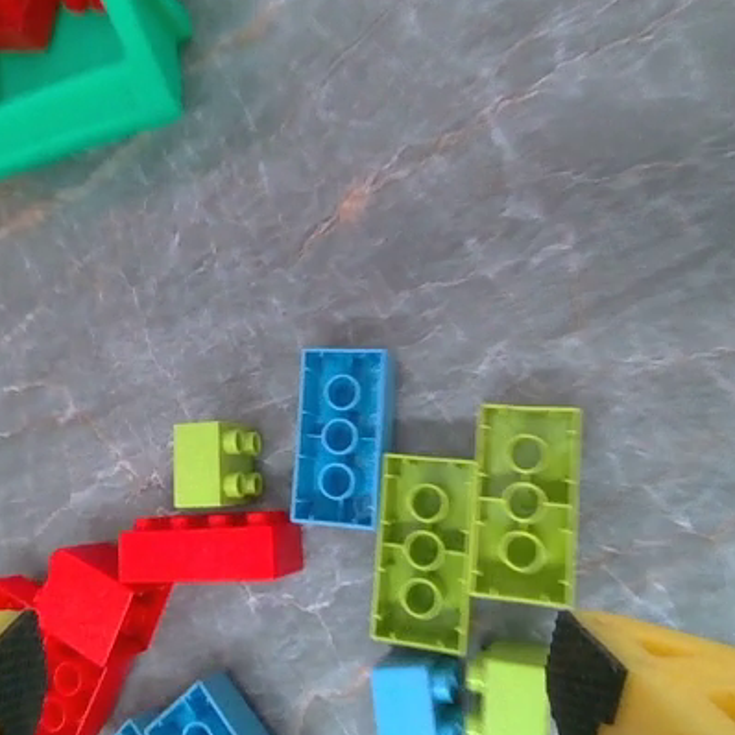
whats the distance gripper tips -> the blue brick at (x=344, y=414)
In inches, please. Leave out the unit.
7.0

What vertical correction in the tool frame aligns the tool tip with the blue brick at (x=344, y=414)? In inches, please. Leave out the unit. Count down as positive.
2.3

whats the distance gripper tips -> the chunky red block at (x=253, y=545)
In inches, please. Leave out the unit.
6.5

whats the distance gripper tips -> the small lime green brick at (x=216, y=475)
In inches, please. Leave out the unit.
6.9

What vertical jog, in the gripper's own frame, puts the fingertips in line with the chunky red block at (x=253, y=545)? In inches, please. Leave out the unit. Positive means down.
3.7

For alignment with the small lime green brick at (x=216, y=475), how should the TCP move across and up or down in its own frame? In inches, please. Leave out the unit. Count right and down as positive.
(-1.1, 3.1)

